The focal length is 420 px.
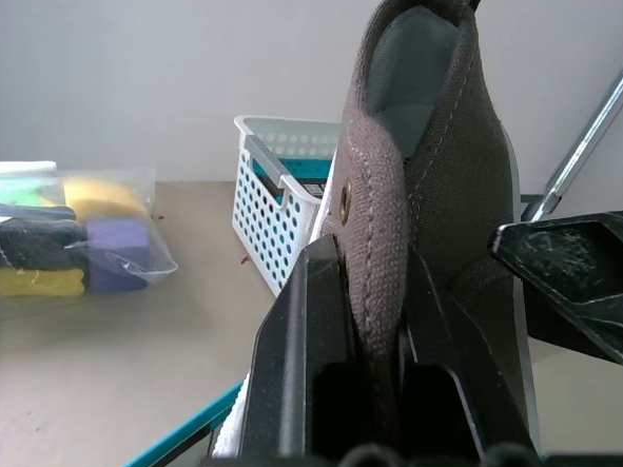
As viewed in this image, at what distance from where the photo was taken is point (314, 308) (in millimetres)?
65

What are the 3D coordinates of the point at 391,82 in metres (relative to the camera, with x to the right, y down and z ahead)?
(0.020, -0.037, 0.102)

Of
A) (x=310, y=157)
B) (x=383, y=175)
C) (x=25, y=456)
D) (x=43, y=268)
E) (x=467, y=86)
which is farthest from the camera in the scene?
(x=310, y=157)

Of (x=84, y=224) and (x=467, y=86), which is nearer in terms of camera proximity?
(x=467, y=86)

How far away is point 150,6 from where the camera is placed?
0.446m

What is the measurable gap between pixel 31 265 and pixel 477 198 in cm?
34.2

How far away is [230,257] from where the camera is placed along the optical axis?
45.7 cm

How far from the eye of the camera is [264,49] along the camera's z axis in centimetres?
52.6

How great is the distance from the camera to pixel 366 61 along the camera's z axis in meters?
0.097

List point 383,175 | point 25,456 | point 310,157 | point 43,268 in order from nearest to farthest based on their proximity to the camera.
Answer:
point 383,175 < point 25,456 < point 43,268 < point 310,157

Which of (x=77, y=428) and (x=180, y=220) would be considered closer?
(x=77, y=428)

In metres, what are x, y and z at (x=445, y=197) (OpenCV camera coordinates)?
(0.033, -0.009, 0.102)

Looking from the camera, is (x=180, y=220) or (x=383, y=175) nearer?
(x=383, y=175)

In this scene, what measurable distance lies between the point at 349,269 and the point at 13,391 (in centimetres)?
31.1

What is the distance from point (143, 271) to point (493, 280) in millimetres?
328

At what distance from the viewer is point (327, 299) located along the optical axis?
6.7 centimetres

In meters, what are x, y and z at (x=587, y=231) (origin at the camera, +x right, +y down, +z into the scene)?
(0.067, -0.001, 0.100)

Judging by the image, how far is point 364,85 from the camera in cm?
9.6

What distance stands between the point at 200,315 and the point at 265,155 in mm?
156

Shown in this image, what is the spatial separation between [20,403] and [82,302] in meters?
0.098

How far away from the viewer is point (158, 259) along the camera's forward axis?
1.239 ft

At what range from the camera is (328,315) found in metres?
0.063
